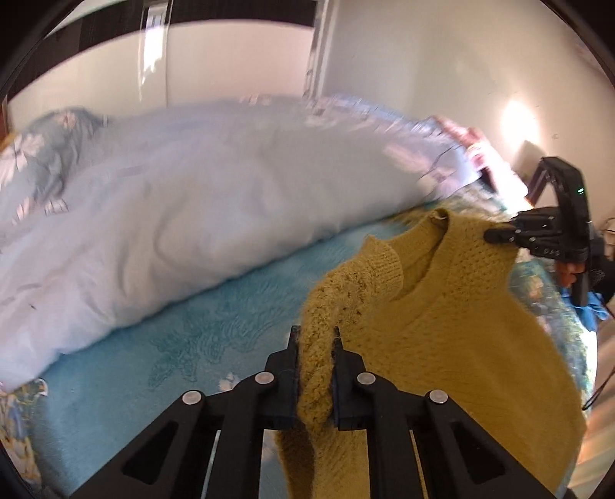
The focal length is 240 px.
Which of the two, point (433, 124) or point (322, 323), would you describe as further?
point (433, 124)

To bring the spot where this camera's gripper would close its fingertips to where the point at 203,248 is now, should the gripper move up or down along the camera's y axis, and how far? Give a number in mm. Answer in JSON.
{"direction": "up", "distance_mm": 57}

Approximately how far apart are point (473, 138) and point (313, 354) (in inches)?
39.45

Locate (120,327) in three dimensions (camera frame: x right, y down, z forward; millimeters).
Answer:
(-214, 65, 195)

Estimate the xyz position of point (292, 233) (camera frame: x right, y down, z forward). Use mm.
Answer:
(-23, -44, 283)

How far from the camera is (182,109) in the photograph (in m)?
0.676

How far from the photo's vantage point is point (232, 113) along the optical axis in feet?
2.080

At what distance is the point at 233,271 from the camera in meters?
0.250

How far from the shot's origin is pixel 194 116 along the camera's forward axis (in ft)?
1.979

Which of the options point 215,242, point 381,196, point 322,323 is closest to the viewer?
point 322,323

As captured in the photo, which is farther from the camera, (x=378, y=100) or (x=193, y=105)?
(x=378, y=100)

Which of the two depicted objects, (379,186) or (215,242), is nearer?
(215,242)

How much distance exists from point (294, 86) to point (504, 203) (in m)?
1.509

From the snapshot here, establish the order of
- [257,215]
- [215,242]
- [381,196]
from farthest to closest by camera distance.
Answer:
[381,196] → [257,215] → [215,242]

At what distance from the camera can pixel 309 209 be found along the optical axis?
300 mm

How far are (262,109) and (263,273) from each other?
77.4cm

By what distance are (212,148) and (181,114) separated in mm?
507

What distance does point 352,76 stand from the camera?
2.136m

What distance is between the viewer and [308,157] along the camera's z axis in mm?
376

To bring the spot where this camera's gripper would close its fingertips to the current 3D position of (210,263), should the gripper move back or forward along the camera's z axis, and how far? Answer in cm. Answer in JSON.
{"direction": "forward", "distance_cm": 10.2}

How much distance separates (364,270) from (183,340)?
18.9 centimetres

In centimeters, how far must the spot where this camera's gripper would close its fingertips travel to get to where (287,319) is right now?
11.8

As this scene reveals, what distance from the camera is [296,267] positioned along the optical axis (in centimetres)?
29.2

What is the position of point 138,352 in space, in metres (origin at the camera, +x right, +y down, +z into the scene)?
(-0.180, 0.087, 0.187)

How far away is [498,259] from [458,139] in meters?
0.726

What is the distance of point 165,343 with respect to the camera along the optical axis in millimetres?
202

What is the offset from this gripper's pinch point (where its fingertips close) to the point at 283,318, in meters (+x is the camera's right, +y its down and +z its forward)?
(-0.029, 0.018, 0.115)
